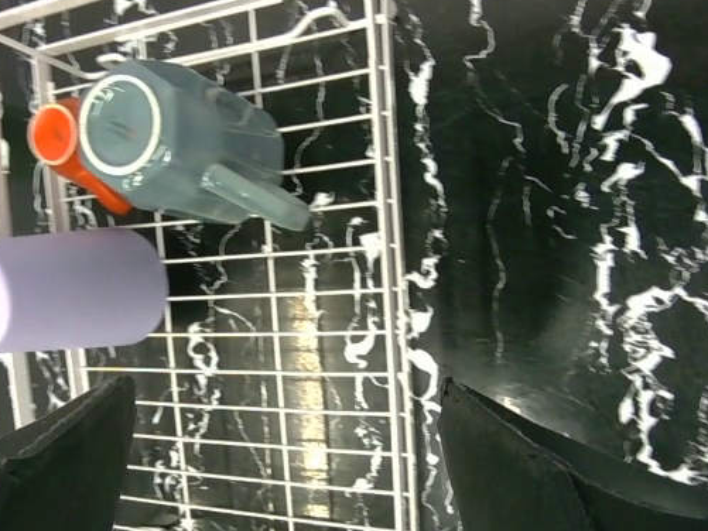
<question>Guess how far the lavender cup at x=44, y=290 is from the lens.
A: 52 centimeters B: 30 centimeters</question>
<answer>B</answer>
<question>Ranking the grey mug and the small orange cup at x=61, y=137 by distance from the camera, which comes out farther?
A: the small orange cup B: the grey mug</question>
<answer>A</answer>
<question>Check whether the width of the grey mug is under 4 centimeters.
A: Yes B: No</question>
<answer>B</answer>
